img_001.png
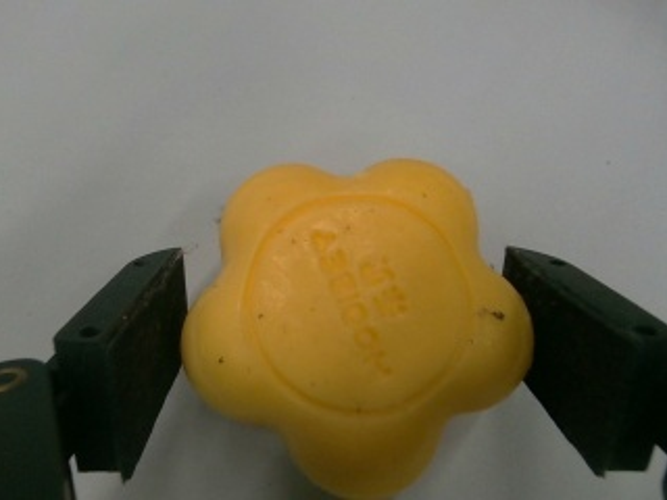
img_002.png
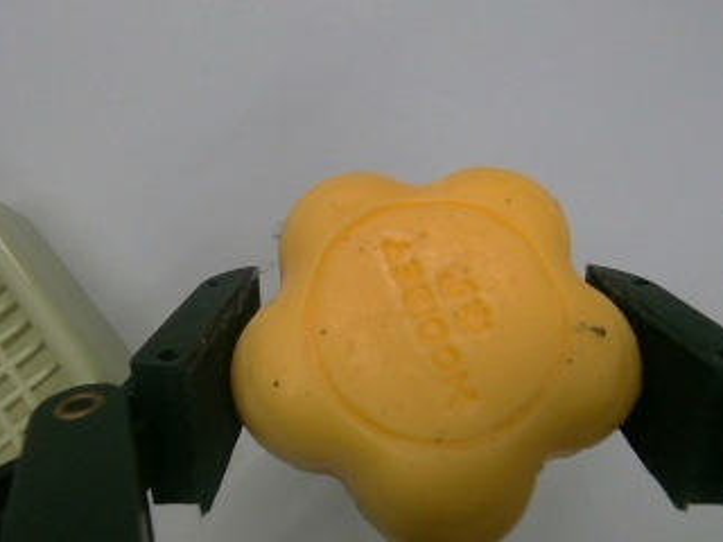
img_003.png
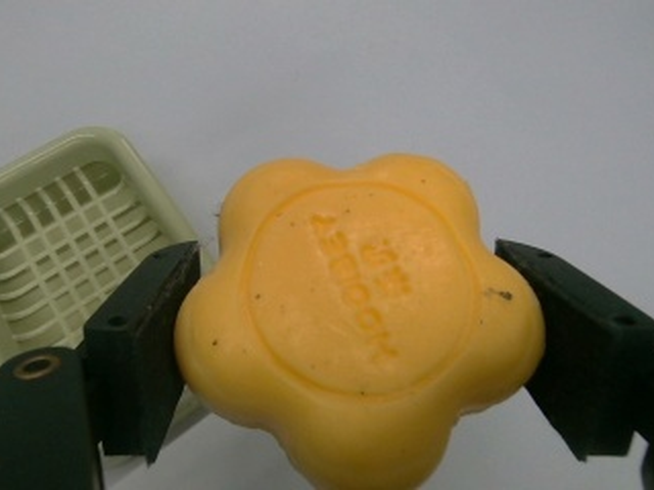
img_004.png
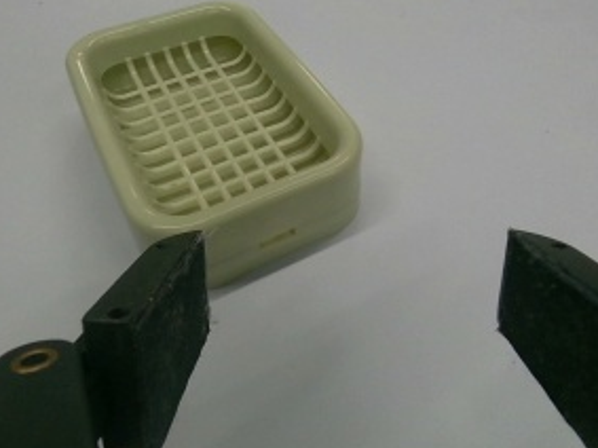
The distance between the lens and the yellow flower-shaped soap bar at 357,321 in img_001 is 0.078 m.
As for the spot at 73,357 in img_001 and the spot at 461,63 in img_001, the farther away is the spot at 461,63 in img_001.
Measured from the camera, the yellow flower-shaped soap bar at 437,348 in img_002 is 0.065 m away.
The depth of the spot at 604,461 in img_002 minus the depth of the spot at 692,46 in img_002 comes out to -0.061 m.
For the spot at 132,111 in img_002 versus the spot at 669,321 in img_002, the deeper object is the spot at 132,111 in img_002.
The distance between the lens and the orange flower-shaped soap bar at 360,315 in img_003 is 0.066 m.
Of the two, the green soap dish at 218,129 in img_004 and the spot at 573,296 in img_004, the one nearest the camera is the spot at 573,296 in img_004.
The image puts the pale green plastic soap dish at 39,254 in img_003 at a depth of 0.175 m.
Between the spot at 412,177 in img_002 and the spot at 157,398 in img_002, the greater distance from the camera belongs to the spot at 412,177 in img_002.
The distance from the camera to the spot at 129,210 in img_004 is 0.142 m.
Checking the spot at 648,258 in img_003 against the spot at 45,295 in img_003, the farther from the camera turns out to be the spot at 648,258 in img_003.
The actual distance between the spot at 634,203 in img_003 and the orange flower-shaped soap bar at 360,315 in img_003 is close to 0.211 m.
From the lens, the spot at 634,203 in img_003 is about 0.220 m away.
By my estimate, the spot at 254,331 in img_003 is 0.066 m from the camera.
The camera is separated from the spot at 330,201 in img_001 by 0.085 m.
